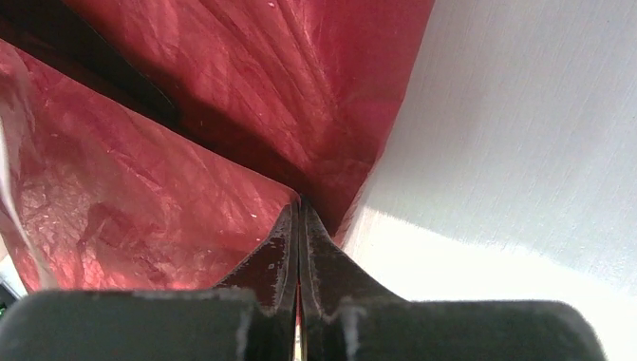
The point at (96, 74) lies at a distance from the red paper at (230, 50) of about 6.3 centimeters.
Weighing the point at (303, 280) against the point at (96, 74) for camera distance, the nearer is the point at (303, 280).
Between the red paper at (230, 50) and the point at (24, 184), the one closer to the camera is the red paper at (230, 50).
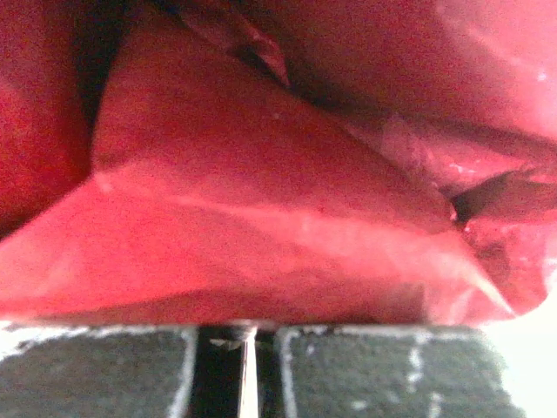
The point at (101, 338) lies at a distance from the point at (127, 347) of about 0.3 centimeters.
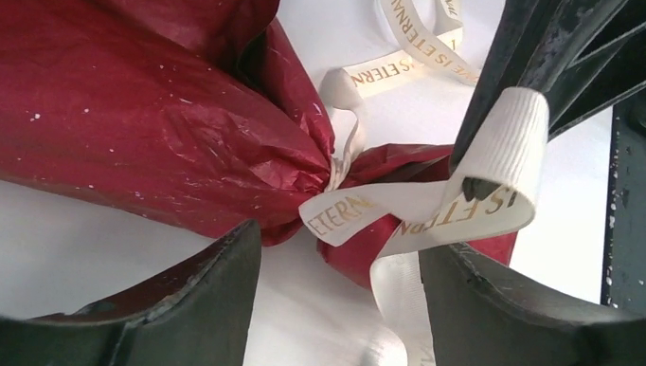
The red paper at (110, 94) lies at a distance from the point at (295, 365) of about 15.2 centimeters.
